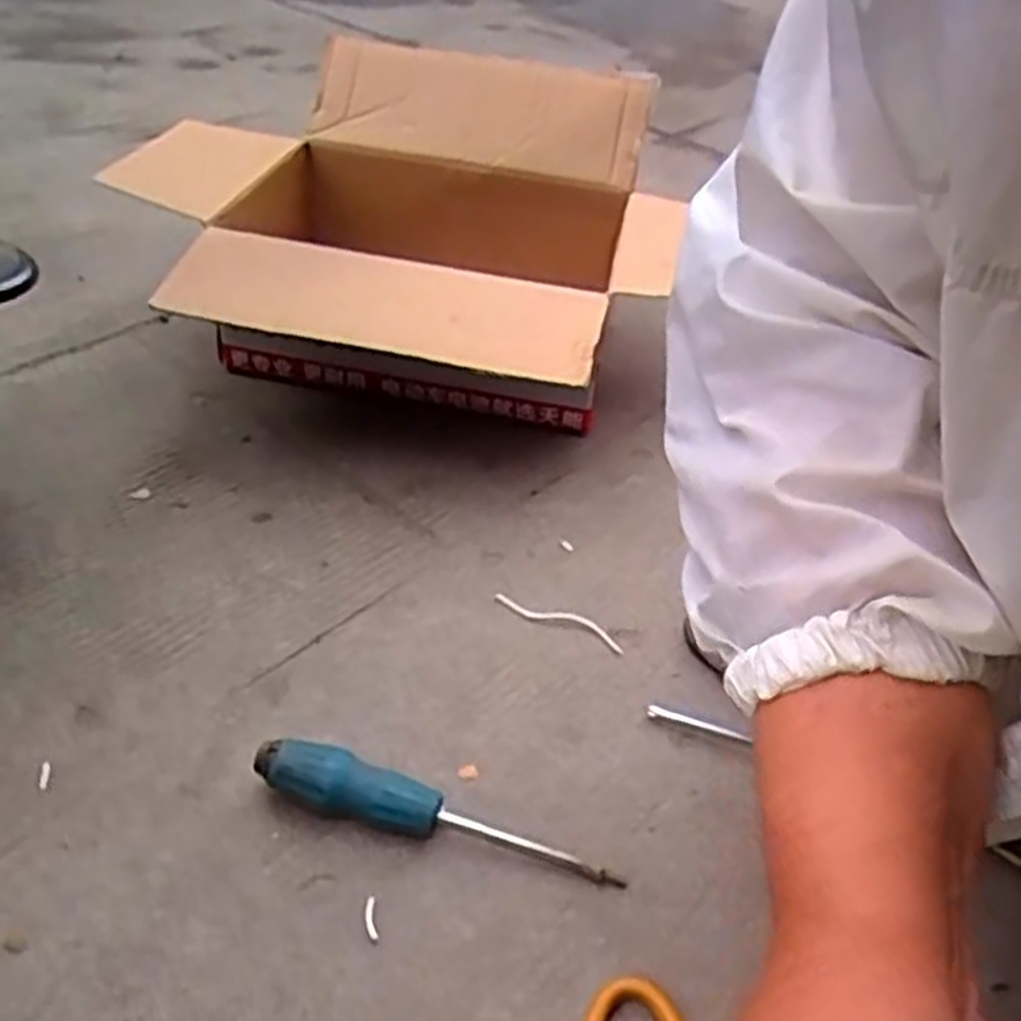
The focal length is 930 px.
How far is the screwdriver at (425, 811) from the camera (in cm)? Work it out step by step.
Edge pixels: (254, 760), (626, 884)
True size across the line of sight ≈ 19.9 cm
Size in pixels = √((626 − 254)² + (884 − 760)²) = 392 px
Distance from the camera = focal length × true size ÷ size in pixels = 930 × 19.9 ÷ 392 = 47.2 cm
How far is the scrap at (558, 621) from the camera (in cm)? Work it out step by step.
Edge pixels: (494, 598), (621, 647)
True size across the line of sight ≈ 8.9 cm
Size in pixels = √((621 − 494)² + (647 − 598)²) = 136 px
Distance from the camera = focal length × true size ÷ size in pixels = 930 × 8.9 ÷ 136 = 60.9 cm
